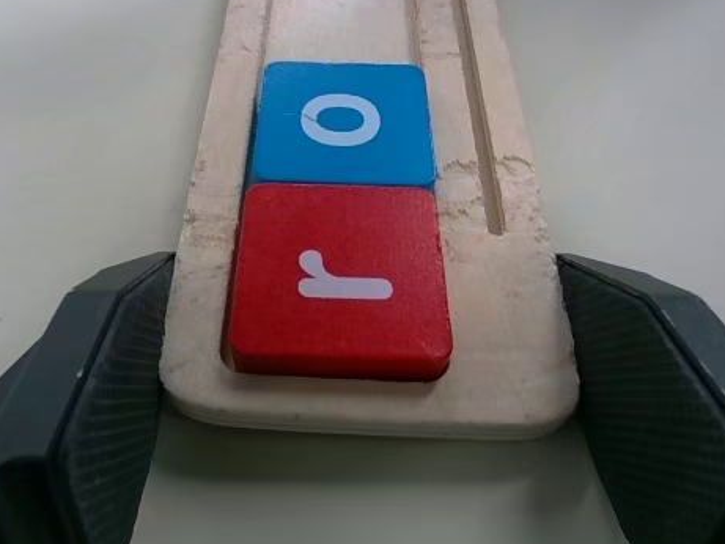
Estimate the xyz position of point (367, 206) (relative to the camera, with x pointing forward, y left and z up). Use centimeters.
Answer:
(9.5, -0.1, 1.0)

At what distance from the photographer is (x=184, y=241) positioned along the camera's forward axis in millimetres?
100

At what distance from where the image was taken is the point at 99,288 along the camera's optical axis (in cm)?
7.5

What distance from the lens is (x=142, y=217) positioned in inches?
4.65

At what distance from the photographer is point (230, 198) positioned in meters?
0.11

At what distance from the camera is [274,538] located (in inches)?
3.45

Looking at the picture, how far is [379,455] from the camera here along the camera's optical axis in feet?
0.32

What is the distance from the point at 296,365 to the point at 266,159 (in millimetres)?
38

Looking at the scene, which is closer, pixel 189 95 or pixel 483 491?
pixel 483 491

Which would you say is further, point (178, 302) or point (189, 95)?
point (189, 95)

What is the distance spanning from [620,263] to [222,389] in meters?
0.08

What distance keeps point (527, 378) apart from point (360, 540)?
3.2cm

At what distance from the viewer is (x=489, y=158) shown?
0.12 metres

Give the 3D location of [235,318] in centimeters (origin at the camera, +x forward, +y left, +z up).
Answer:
(8.3, 1.7, -0.6)

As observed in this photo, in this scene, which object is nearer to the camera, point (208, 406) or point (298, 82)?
point (208, 406)

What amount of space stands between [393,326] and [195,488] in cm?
3.9

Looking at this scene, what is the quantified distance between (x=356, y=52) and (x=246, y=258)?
6.8 centimetres

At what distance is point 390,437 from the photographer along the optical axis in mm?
98

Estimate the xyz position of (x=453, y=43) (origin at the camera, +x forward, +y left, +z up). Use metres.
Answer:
(0.135, -0.020, 0.050)

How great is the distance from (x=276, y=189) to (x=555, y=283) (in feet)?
0.15

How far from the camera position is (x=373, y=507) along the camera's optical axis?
0.09m
